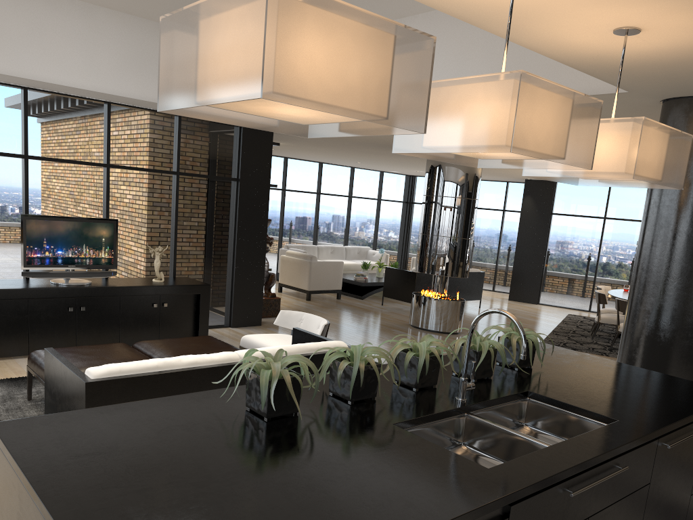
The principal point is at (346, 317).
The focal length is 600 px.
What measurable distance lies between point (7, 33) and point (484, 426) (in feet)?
18.8

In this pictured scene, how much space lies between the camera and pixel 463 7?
8.72ft

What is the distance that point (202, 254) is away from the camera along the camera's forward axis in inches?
313

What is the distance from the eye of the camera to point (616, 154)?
2.57 m

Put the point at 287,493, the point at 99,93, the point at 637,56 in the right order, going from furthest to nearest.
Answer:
1. the point at 99,93
2. the point at 637,56
3. the point at 287,493

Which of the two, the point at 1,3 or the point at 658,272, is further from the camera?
the point at 1,3

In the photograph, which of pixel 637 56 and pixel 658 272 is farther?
pixel 658 272

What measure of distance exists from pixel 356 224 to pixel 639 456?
1297cm

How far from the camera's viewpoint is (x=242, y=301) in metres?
8.39

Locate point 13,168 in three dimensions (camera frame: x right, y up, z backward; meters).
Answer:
(-3.52, 1.57, -6.33)

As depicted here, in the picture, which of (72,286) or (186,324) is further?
(186,324)

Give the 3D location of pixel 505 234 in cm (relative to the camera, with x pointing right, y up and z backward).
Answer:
(397, 206, -1487)

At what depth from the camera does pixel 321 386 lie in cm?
252

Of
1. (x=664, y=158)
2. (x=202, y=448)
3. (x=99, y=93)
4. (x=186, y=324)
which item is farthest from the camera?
(x=186, y=324)

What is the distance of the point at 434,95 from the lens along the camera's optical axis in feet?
7.07

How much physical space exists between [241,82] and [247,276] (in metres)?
7.08

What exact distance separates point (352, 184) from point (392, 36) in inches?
520

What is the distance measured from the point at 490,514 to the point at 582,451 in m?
0.57

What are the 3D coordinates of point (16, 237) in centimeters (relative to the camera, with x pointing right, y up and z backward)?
(-357, 87, -647)

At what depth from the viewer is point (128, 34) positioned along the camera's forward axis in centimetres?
620

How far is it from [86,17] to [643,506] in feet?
20.8

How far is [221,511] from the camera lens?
1.46m

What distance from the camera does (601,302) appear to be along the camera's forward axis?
31.6ft
